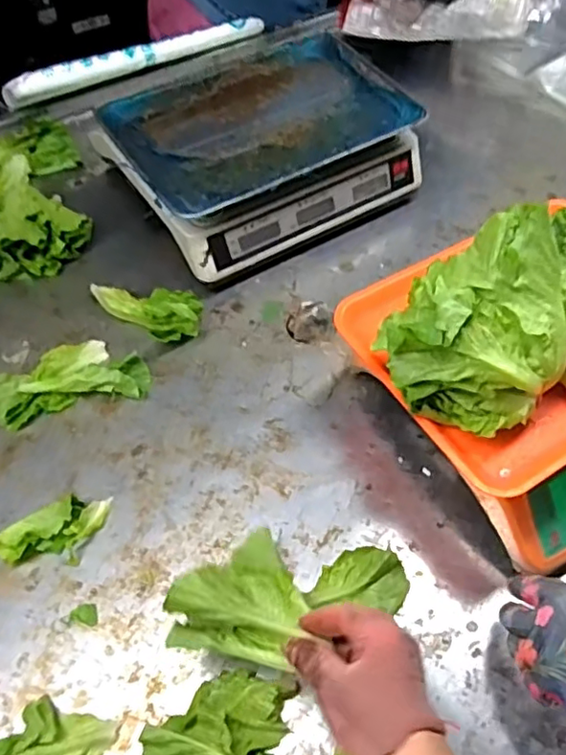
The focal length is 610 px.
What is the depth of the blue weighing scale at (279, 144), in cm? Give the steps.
Endpoints: (149, 208), (405, 93)
Physical size ~ 35.0 cm
Size in the image = sqrt((405 - 149)**2 + (208 - 93)**2) = 281 px
Depth = focal length * physical size / size in the image = 610 * 35.0 / 281 = 76.0 cm
